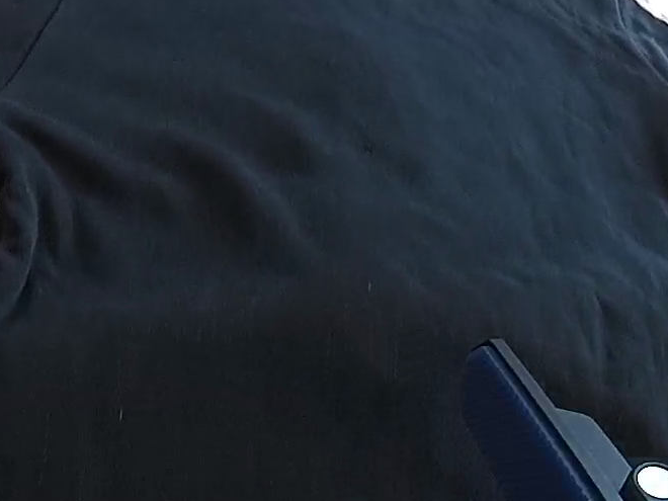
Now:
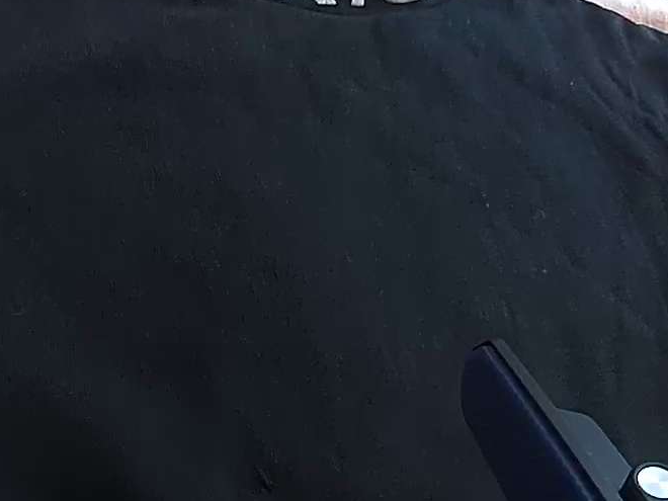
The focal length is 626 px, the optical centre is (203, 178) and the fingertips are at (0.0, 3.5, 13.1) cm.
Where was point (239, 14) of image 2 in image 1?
out of view
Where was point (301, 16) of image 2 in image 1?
out of view
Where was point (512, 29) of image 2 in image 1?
out of view
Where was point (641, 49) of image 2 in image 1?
out of view
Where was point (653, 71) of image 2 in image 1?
[589, 3]
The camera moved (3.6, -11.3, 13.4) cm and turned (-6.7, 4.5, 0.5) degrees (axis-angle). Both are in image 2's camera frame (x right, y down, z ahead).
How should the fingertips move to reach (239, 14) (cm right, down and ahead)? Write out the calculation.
In image 1: out of view, so can't triangulate
Depth ≈ 19.1 cm
Right of the camera = (x - centre x) · depth / focal length = (239 - 203) · 19.1 / 626 = 1.1 cm
Down from the camera = (y - centre y) · depth / focal length = (14 - 178) · 19.1 / 626 = -5.0 cm
From the fingertips = (right, down, depth) - fingertips = (1.1, -5.0, 19.1) - (0.0, 3.5, 13.1) = (1.1, -8.5, 6.0) cm
Between the fingers? no
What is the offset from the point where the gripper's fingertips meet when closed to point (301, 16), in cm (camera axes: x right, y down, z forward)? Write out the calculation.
In image 1: out of view, so can't triangulate
Depth ≈ 19.6 cm
Right of the camera ≈ 3.2 cm
Down from the camera ≈ -5.2 cm
From the fingertips = (right, down, depth) - fingertips = (3.2, -5.2, 19.6) - (0.0, 3.5, 13.1) = (3.2, -8.7, 6.5) cm
Between the fingers? no
